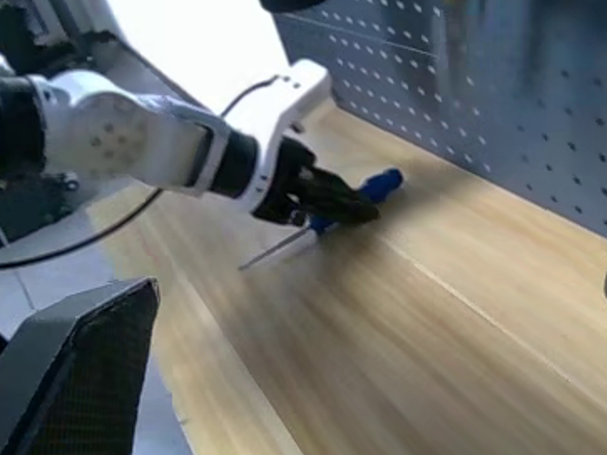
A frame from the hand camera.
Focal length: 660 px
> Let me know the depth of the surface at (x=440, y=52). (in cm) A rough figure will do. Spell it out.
Forty-eight centimetres
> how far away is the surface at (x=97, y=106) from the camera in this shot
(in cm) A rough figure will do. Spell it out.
Forty centimetres
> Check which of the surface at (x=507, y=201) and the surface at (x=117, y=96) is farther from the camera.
The surface at (x=507, y=201)
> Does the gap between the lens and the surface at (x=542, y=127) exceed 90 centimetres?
No
